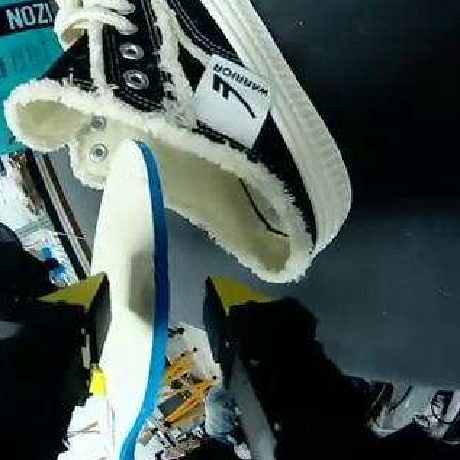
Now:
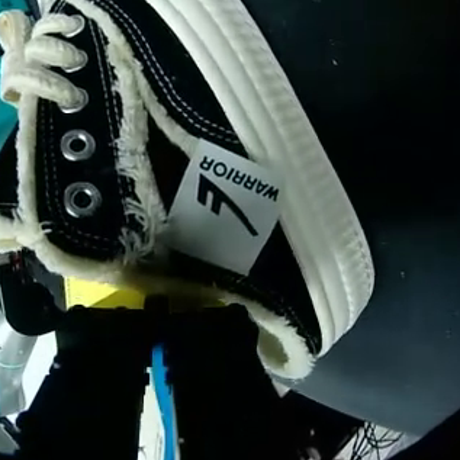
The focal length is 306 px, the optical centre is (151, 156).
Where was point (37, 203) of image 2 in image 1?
[106, 74]
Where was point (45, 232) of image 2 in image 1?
[112, 89]
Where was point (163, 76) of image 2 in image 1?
[189, 20]
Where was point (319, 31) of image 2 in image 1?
[291, 3]
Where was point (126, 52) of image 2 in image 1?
[164, 4]
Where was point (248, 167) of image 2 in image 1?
[246, 73]
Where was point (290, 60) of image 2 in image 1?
[272, 24]
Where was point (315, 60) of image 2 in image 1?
[288, 22]
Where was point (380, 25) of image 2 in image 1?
out of view
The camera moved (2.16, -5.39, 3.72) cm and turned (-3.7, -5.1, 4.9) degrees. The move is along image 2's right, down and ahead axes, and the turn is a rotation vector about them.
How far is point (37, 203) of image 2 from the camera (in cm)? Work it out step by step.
Same point in image 1: (106, 74)
Lens distortion: too large to triangulate
Estimated depth: about 8.4 cm
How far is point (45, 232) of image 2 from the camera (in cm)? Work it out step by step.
Same point in image 1: (112, 89)
Lens distortion: too large to triangulate
Estimated depth: about 8.1 cm
